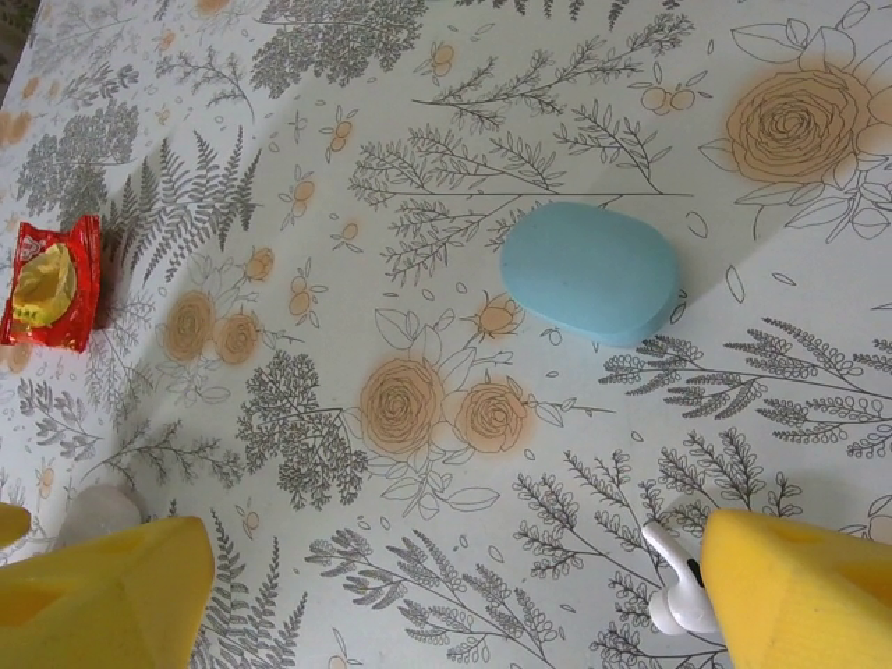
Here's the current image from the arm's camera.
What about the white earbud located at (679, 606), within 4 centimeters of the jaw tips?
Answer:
no
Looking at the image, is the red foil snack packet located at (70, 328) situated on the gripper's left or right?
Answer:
In this image, the red foil snack packet located at (70, 328) sits on the gripper's left.
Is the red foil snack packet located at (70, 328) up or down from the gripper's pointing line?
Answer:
In the tool frame, the vertical direction toward the red foil snack packet located at (70, 328) is down.
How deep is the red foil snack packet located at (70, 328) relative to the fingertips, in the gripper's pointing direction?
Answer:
The remaining forward travel before the fingers are even with the red foil snack packet located at (70, 328) is 23.6 centimeters.
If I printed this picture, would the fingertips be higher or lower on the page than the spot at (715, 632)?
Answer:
The fingertips are higher in the picture.
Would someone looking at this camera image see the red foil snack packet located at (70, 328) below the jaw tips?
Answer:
No.
